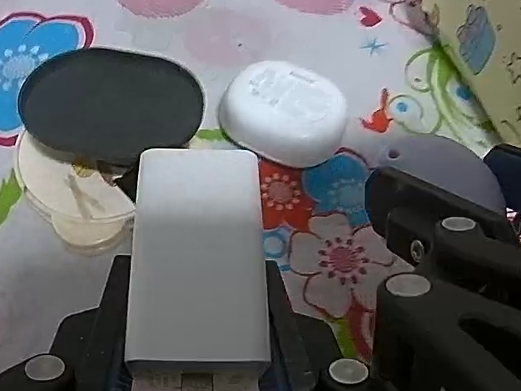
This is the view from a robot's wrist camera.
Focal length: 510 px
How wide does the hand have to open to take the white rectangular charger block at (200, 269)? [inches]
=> Looks like 0.9 in.
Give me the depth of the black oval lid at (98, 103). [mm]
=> Roughly 196 mm.
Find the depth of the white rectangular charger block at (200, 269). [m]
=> I'd say 0.091 m.
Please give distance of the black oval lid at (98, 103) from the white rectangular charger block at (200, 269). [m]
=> roughly 0.118 m
